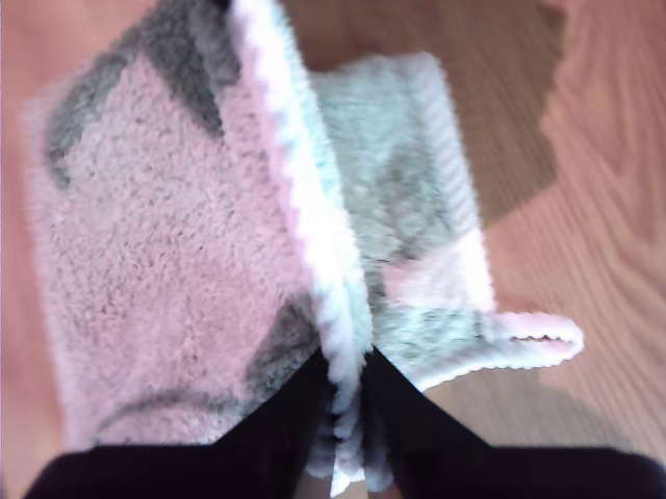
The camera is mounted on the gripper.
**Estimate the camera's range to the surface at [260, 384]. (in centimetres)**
approximately 14.8 cm

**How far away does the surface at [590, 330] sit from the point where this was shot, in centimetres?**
approximately 20.7 cm

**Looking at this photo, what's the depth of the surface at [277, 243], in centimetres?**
approximately 14.6 cm

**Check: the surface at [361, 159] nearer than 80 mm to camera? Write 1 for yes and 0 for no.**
0

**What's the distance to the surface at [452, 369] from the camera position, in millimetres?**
approximately 182 mm

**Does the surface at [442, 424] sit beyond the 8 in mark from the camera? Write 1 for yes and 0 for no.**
0

